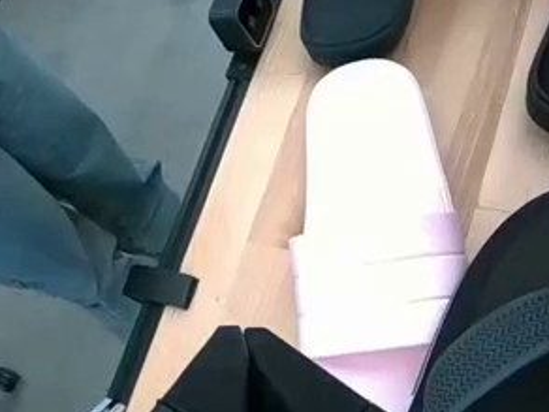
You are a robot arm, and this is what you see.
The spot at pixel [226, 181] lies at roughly 18 inches from the camera.
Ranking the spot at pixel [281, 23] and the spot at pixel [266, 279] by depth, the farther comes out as the spot at pixel [281, 23].
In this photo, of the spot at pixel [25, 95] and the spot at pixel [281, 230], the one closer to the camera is the spot at pixel [281, 230].
